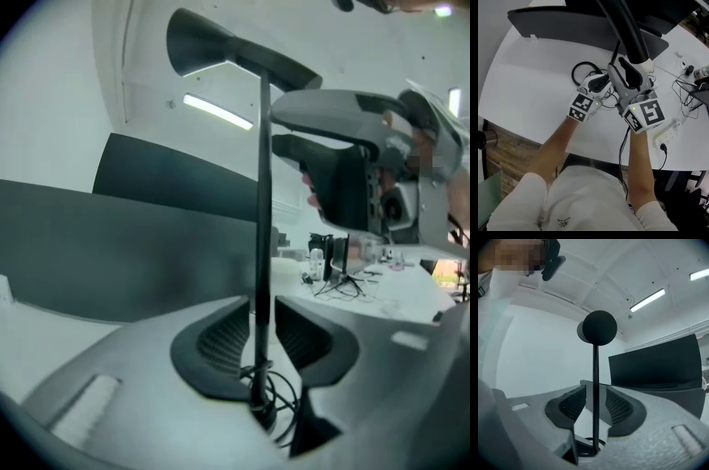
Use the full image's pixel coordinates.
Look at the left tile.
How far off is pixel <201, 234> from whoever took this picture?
31 centimetres.
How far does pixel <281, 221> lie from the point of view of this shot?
462 centimetres.
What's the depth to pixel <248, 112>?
221 centimetres.
